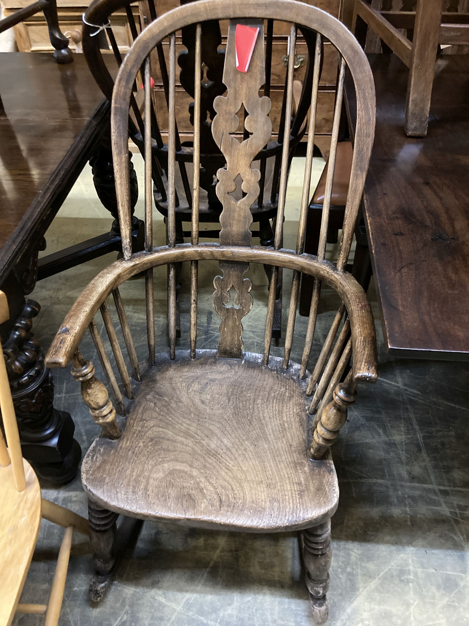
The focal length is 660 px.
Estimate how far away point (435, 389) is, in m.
1.80
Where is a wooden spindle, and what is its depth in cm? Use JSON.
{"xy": [281, 191], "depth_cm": 124.1}
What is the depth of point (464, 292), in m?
1.05
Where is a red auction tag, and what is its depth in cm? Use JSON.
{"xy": [244, 46], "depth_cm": 118.7}
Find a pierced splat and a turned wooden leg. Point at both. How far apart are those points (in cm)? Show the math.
Pierced splat: at (241, 172), depth ≈ 126.2 cm
Turned wooden leg: at (102, 547), depth ≈ 128.3 cm
Difference across the image ≈ 77.6 cm
Depth difference = 128.3 − 126.2 = 2.1 cm
Total distance = √(difference across the image² + depth difference²) = √(77.6² + 2.1²) = 77.6 cm
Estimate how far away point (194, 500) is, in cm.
110.5
